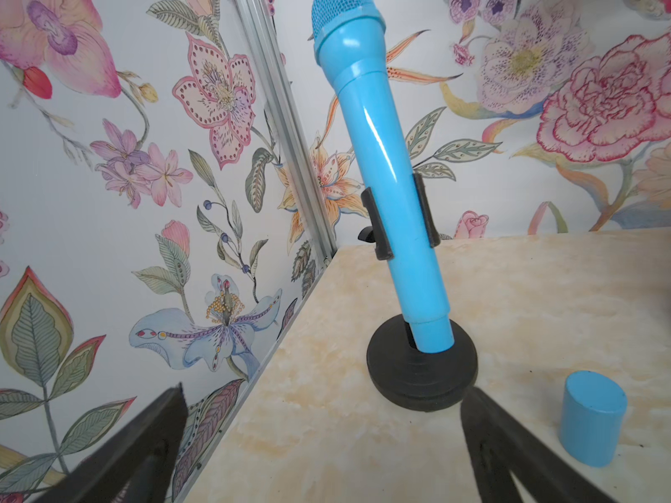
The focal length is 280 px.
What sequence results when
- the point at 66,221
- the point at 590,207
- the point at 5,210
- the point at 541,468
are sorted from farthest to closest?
the point at 590,207, the point at 66,221, the point at 5,210, the point at 541,468

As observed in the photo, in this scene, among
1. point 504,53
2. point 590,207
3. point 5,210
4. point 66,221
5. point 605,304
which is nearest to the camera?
point 5,210

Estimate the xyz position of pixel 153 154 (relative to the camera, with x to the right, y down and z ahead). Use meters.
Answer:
(-0.203, -0.101, 0.303)

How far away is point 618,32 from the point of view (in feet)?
1.06

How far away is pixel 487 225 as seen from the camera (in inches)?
18.72

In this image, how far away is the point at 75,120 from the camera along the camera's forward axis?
24.1 centimetres

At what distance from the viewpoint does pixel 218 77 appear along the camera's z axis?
0.38 metres

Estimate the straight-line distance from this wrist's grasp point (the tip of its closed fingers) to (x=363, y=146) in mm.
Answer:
140

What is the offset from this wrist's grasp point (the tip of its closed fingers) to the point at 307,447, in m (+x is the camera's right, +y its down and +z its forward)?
(-0.023, 0.121, 0.167)

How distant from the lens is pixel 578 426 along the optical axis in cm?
19.7

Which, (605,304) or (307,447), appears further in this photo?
(605,304)

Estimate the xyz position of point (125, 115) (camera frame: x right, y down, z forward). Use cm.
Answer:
(-21.7, -13.1, 27.8)

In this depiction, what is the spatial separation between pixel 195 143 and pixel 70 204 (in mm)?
153

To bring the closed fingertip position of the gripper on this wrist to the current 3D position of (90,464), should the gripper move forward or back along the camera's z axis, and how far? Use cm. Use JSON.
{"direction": "back", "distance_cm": 3.4}

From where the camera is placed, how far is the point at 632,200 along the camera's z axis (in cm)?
39.5

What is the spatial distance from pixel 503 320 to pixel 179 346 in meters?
0.37

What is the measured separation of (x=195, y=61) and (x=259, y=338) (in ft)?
1.22

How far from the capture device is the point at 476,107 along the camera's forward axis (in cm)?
40.1

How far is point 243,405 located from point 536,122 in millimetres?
503

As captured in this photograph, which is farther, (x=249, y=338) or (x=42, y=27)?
(x=249, y=338)

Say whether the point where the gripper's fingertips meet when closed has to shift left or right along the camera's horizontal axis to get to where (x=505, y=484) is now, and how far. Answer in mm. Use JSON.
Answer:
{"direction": "right", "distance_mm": 51}

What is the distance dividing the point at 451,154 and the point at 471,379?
311 millimetres

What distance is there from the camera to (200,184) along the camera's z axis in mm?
355

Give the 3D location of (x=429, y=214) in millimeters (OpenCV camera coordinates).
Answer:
(59, -22, 181)

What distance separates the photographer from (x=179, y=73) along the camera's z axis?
0.33m

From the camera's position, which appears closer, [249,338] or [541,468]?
[541,468]

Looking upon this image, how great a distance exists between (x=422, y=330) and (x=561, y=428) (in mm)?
133
